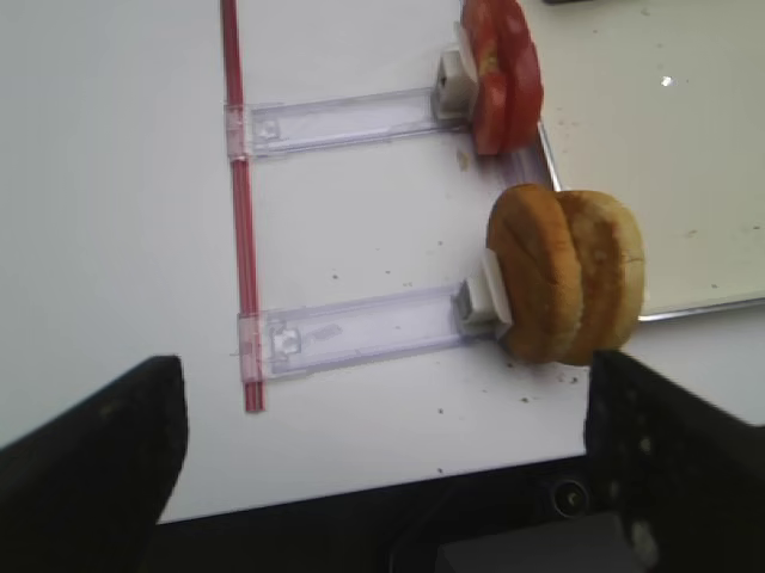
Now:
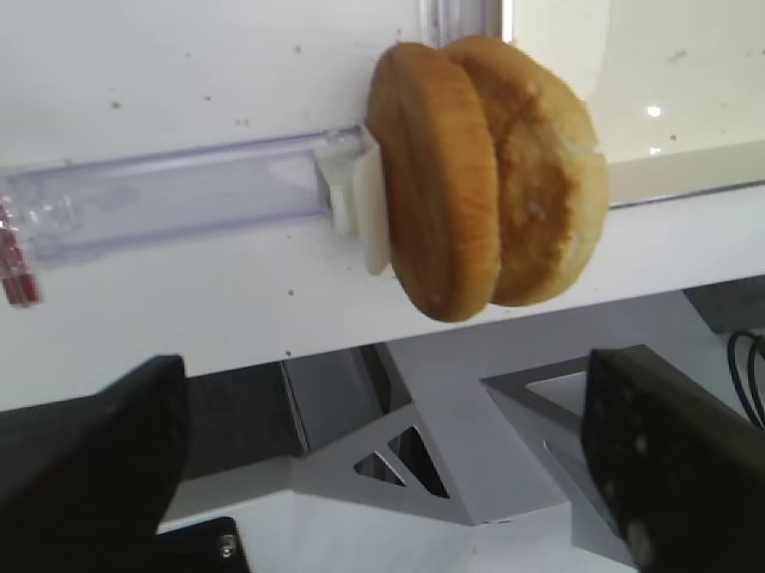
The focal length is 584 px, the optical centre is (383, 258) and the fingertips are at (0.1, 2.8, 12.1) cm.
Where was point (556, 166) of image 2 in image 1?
[602, 221]
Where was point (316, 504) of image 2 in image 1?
out of view
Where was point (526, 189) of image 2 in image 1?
[590, 246]
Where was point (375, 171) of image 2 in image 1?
[495, 259]
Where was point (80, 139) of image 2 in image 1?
[313, 294]
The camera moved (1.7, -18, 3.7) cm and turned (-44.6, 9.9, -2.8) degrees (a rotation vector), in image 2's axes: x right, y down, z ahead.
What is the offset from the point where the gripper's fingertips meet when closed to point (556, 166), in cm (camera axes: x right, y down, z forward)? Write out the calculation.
In image 1: (602, 221)
Lens distortion: small
Without the rotation = (602, 221) rotated by (44.6, -9.9, 2.8) degrees = (577, -355)
Parallax in y = -355 - 166 = -521 px
Pixels from centre = -355 - 258 = -613 px
Depth = (focal length × move down - pixels from centre × move ahead) / parallax = (584 × (-18) - (-613) × 3.7) / (-521) = (-10512 - (-2268.1)) / (-521) = -8243.9 / (-521) = 15.8 cm
Right of the camera = (x - centre x) × depth / focal length = (556 - 383) × 15.8 / 584 = 4.7 cm
Down from the camera = (y - centre y) × depth / focal length = (166 - 258) × 15.8 / 584 = -2.5 cm
From the fingertips = (right, down, depth) - fingertips = (4.7, -2.5, 15.8) - (0.1, 2.8, 12.1) = (4.6, -5.3, 3.7) cm
If I closed now, would that point be between the fingertips? no
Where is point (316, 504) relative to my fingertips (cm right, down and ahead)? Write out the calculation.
In image 1: out of view, so can't triangulate
Depth by eye ≈ 27.1 cm
Right of the camera = (x - centre x) × depth / focal length = (316 - 383) × 27.1 / 584 = -3.1 cm
Down from the camera = (y - centre y) × depth / focal length = (504 - 258) × 27.1 / 584 = 11.4 cm
From the fingertips = (right, down, depth) - fingertips = (-3.1, 11.4, 27.1) - (0.1, 2.8, 12.1) = (-3.2, 8.6, 15.0) cm
If I closed now, would that point be between the fingertips? no
